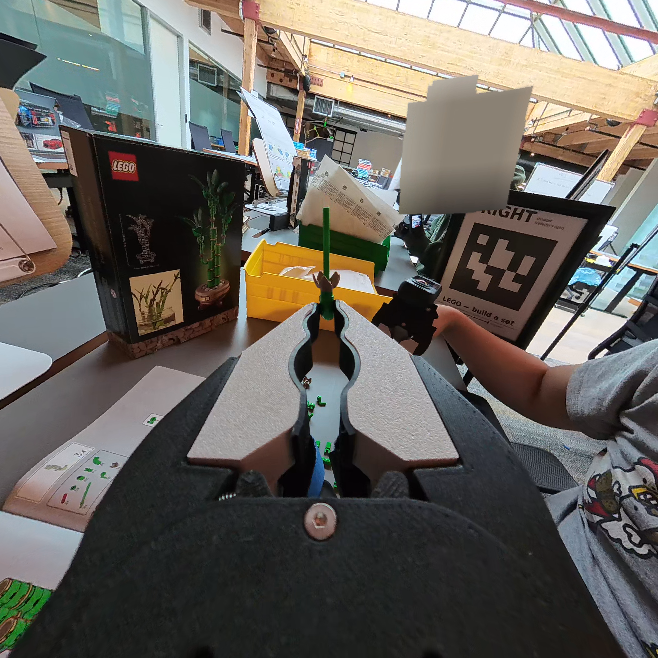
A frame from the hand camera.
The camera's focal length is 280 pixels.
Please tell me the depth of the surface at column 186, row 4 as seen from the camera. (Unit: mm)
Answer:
4920 millimetres
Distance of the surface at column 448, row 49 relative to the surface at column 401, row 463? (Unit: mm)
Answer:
6719 millimetres
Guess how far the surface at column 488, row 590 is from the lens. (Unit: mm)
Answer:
42 millimetres
